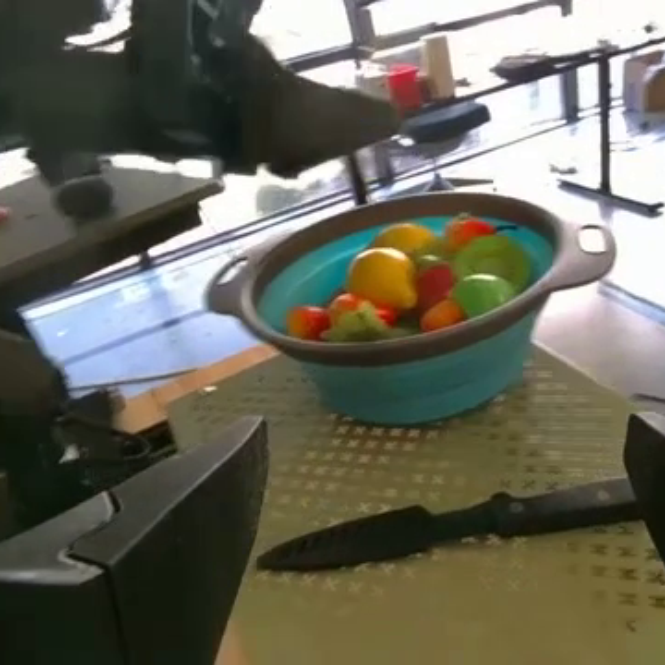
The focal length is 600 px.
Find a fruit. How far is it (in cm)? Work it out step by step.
Pixel: (379, 283)
Opposite edges: (349, 268), (412, 283)
Span in the image = √((412 − 349)² + (283 − 268)²) = 65 px
True span ≈ 4.0 cm
Distance from the camera = focal length × true span ÷ span in the image = 600 × 4.0 ÷ 65 = 36.9 cm
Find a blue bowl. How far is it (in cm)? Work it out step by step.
Pixel: (412, 379)
Opposite edges: (283, 352), (612, 242)
Span in the image = √((612 − 283)² + (352 − 242)²) = 347 px
True span ≈ 18.4 cm
Distance from the camera = focal length × true span ÷ span in the image = 600 × 18.4 ÷ 347 = 31.8 cm
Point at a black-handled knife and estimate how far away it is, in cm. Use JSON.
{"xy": [396, 534], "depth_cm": 27.7}
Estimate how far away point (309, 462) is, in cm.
33.6
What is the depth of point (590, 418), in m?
0.323
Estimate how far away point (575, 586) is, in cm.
24.3
